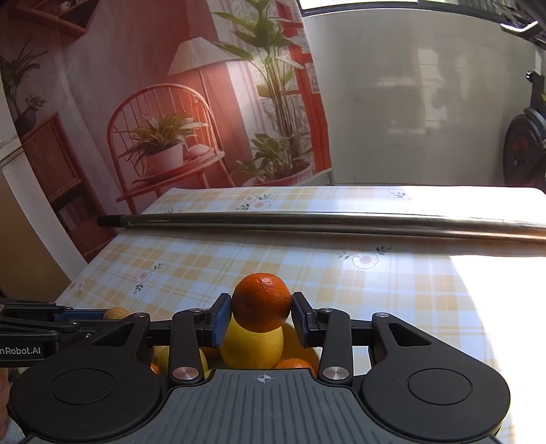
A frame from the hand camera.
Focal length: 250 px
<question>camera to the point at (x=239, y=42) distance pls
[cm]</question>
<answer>75.2 cm</answer>
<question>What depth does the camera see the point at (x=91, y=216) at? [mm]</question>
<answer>843 mm</answer>
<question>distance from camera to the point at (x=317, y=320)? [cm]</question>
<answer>10.4 cm</answer>
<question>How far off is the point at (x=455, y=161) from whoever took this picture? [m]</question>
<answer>1.043 m</answer>
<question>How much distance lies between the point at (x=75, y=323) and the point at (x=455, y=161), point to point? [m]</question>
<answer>1.562 m</answer>
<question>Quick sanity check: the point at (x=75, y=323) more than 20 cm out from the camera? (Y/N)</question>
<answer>N</answer>
